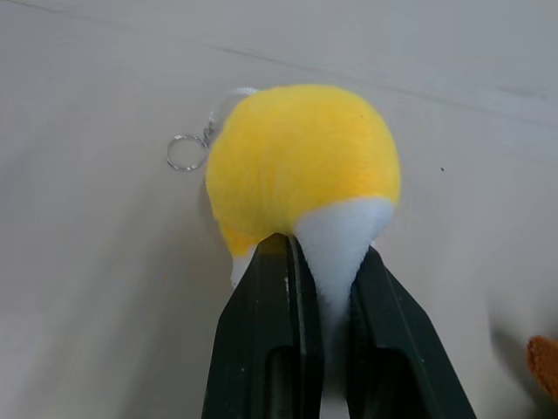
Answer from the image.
The camera sees the spot at [520, 298] at a depth of 126 mm.
The Euclidean distance from the spot at [73, 344] to the spot at [287, 208] measures 77 mm.
As the crow flies, the spot at [520, 298] to the spot at [356, 165] is 102 mm.
The distance of the spot at [155, 281] from the spot at [326, 335] is about 68 mm.
Seen from the camera, the spot at [287, 208] lies at a depth of 76 mm.
Compared with the spot at [326, 335], the spot at [100, 322] is farther from the lens by 40 mm.
